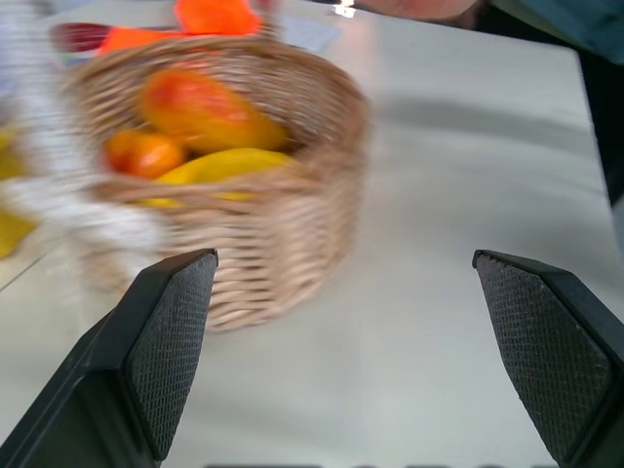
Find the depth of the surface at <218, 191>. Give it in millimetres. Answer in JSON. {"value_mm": 160}
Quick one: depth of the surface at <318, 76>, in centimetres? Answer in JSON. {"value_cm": 28}
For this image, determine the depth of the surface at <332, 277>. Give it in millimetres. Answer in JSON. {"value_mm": 258}
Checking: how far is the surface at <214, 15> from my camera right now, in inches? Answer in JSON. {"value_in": 22}
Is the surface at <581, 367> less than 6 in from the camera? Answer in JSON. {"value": true}
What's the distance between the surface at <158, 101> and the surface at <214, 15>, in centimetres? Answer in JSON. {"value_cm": 37}
